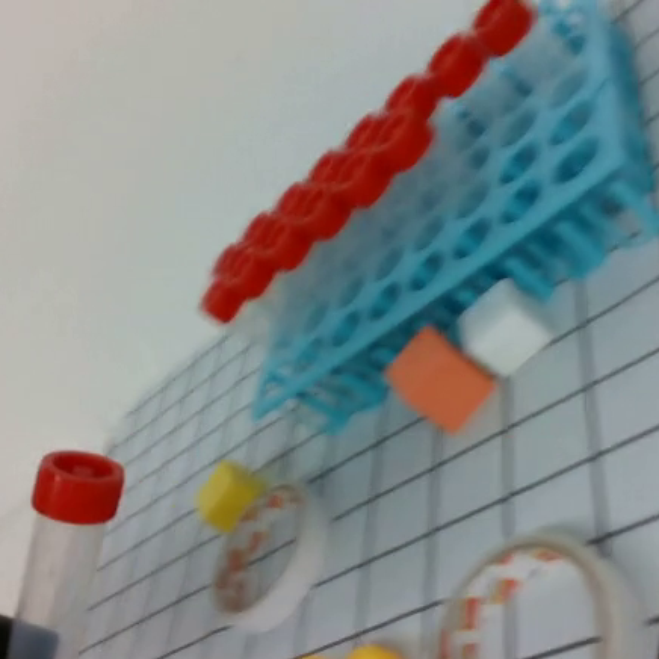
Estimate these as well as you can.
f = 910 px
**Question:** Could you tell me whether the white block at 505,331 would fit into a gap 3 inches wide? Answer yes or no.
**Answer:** Yes.

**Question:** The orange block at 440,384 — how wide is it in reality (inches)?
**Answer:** Approximately 1.7 inches.

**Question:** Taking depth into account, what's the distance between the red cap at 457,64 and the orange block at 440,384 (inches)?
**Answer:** Approximately 5.8 inches.

